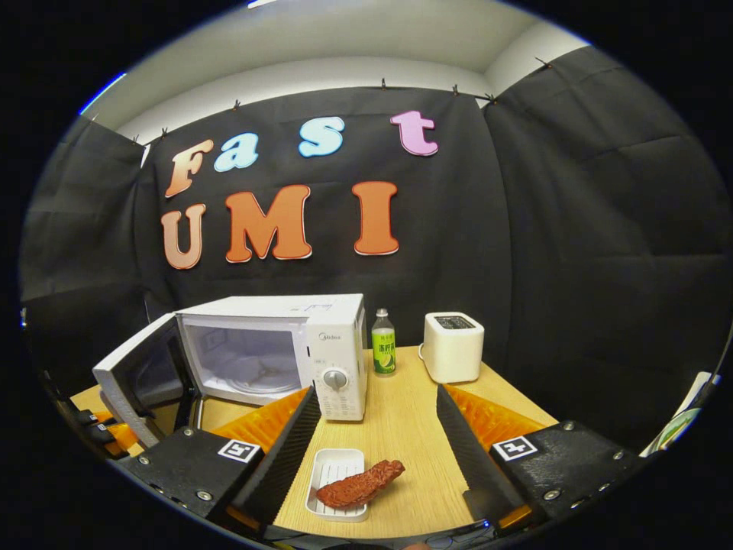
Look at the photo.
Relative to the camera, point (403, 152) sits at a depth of 814 mm.
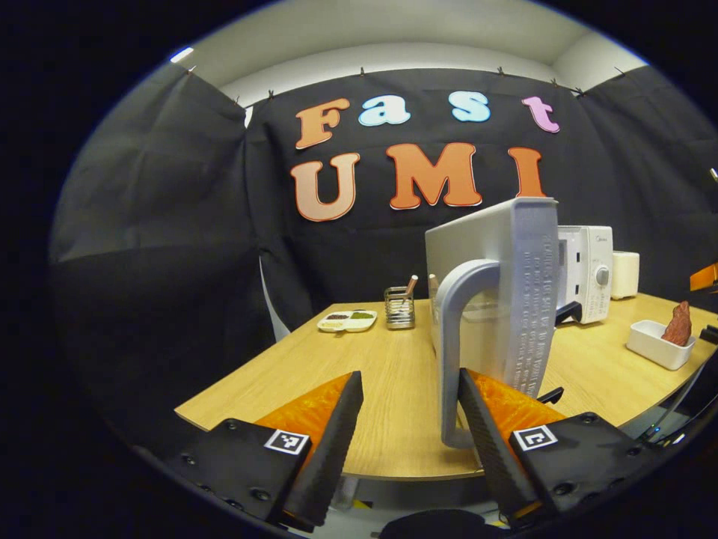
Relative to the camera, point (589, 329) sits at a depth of 326 mm.
